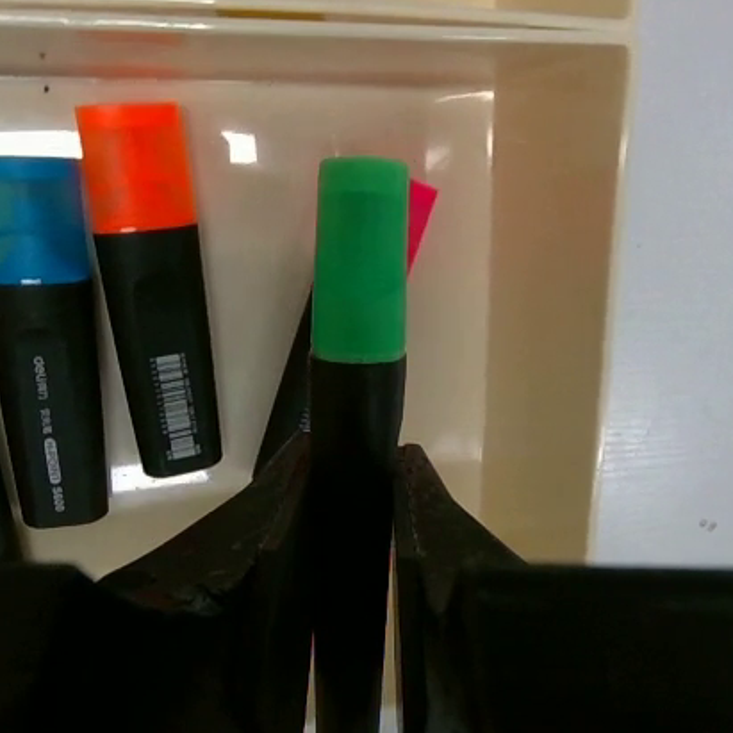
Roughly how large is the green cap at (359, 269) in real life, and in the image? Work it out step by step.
True size ~ 3.2 cm
Opposite edges: (357, 363), (363, 158)
Size in the image = sqrt((363 - 357)**2 + (363 - 158)**2) = 205 px
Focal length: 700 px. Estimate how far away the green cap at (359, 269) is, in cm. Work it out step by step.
Distance = focal length * true size / size in the image = 700 * 3.2 / 205 = 10.9 cm
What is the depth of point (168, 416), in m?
0.201
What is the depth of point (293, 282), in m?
0.216
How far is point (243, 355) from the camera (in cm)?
21.8
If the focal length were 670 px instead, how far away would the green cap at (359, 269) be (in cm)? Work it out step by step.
Distance = focal length * true size / size in the image = 670 * 3.2 / 205 = 10.5 cm
